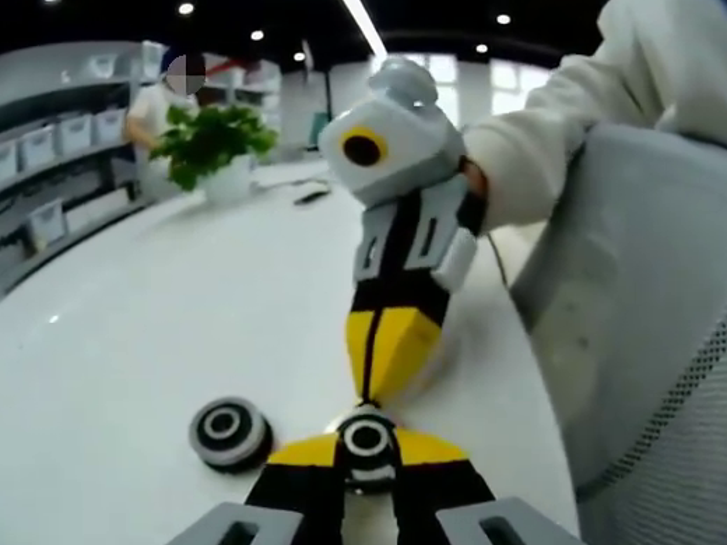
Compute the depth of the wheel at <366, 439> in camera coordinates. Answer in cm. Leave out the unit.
12.1
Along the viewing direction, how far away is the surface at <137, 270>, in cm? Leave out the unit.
37.5
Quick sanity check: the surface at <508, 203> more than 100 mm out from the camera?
yes
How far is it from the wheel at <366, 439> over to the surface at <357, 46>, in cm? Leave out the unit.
574.4
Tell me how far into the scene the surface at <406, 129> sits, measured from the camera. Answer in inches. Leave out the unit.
5.7
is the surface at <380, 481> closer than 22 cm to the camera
yes
